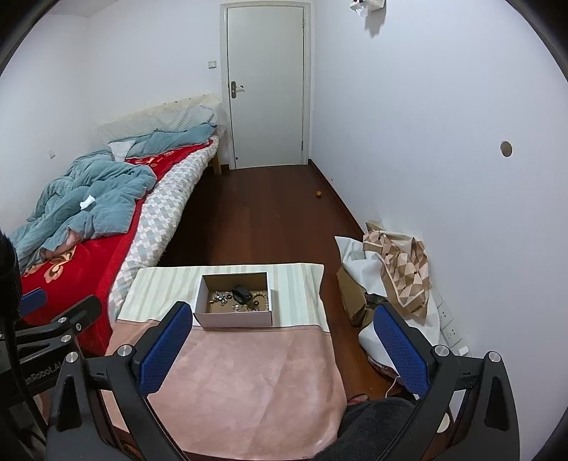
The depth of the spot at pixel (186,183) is 1183 millimeters.
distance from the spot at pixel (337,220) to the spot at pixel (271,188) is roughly 747 millimeters
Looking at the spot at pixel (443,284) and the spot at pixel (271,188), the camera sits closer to the spot at pixel (443,284).
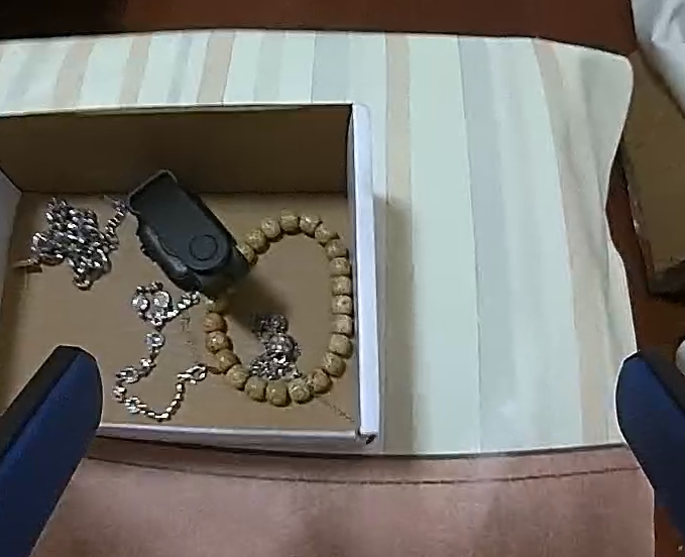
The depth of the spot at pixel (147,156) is 253 millimeters.
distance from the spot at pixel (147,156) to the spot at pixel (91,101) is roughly 85 millimeters
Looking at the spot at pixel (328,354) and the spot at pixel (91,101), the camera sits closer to the spot at pixel (328,354).
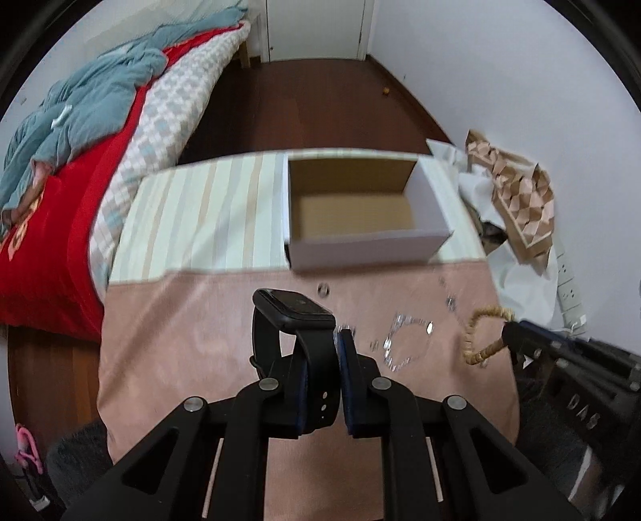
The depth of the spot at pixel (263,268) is 290 millimeters.
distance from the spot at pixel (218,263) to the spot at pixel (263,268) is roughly 59 millimeters
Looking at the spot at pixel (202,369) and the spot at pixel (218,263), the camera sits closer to the spot at pixel (202,369).
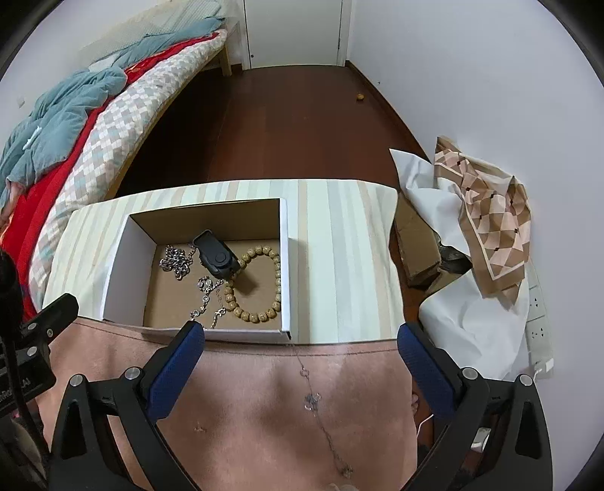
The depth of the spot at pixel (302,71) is 1499 millimeters.
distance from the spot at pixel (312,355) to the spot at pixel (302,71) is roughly 2086 millimeters
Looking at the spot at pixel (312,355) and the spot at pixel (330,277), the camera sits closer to the spot at pixel (312,355).
